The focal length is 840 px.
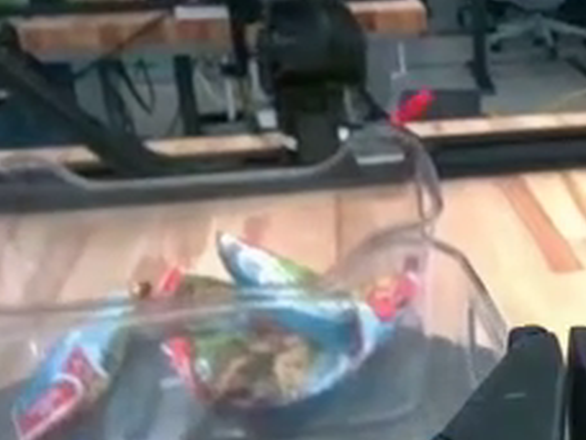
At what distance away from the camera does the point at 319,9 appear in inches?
27.39

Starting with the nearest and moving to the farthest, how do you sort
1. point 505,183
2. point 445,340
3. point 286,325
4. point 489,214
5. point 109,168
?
point 286,325 < point 445,340 < point 489,214 < point 505,183 < point 109,168

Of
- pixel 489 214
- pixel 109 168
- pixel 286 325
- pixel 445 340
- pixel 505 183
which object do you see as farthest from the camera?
pixel 109 168

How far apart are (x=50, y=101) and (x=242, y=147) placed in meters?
0.17

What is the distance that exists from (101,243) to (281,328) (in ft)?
0.92

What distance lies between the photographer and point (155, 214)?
0.73 m

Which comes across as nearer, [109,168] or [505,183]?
[505,183]

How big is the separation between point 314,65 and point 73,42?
113.9cm

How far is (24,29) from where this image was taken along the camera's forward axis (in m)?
1.75

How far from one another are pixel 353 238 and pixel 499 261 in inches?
4.65

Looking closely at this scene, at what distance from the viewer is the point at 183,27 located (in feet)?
5.62

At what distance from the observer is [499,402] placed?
0.260 ft

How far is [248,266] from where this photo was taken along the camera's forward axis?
18.55 inches

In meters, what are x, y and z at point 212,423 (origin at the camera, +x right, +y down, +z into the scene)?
(-0.037, 0.098, 0.425)

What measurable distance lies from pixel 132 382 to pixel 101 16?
1.43 meters

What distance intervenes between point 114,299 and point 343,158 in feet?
0.83

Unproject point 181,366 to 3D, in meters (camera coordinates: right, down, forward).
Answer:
(-0.053, 0.074, 0.448)

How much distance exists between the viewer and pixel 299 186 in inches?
29.12

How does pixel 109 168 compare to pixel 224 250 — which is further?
pixel 109 168

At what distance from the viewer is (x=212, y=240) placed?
0.67 meters

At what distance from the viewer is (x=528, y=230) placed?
0.62m

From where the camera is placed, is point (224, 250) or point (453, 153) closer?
point (224, 250)

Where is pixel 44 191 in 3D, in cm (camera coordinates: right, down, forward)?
(-19.8, -2.3, 76.4)
